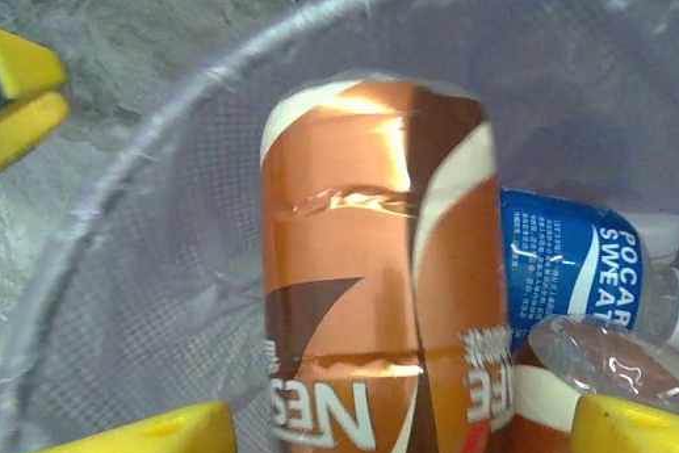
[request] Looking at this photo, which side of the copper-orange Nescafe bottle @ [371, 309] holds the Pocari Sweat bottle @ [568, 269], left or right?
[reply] right
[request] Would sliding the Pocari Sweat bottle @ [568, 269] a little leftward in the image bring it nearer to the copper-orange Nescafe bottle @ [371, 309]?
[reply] yes
